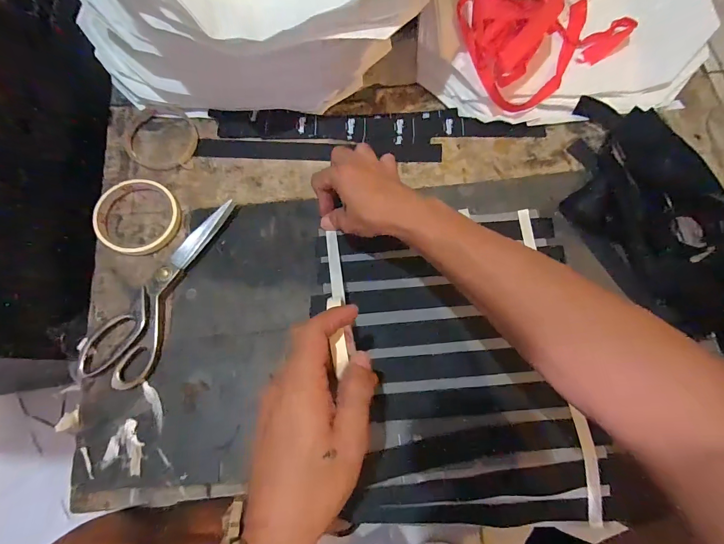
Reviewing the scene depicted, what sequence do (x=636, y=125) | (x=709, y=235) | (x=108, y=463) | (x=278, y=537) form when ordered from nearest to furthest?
(x=278, y=537) → (x=108, y=463) → (x=709, y=235) → (x=636, y=125)

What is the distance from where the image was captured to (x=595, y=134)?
0.441 m

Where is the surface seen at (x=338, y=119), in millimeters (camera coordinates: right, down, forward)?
(-30, -195, 457)

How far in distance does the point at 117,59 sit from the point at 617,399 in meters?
0.598

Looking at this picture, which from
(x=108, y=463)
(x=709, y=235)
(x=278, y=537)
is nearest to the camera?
(x=278, y=537)

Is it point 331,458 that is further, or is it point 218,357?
point 218,357

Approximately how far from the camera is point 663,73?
17.06 inches

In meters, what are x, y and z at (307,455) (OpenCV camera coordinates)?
(-0.032, 0.107, 0.208)

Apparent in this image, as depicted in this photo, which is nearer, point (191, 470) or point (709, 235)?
point (191, 470)

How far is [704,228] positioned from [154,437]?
61.4 centimetres

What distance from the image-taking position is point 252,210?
1.384 feet

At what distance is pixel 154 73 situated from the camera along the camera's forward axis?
424 millimetres

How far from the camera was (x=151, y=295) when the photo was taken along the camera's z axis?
38.1 centimetres

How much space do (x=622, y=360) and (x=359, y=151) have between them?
30.9 centimetres

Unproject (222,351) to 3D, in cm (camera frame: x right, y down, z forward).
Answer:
(-14.6, 8.3, 37.5)

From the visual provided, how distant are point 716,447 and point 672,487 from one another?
1.34 inches

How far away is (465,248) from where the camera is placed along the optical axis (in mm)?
281

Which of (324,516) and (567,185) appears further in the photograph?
(567,185)

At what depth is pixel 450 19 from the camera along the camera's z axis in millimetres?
450

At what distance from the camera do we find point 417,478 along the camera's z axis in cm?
33.4

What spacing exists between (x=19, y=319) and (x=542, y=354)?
21.28 inches

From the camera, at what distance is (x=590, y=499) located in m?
0.335

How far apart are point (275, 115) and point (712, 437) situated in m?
0.494
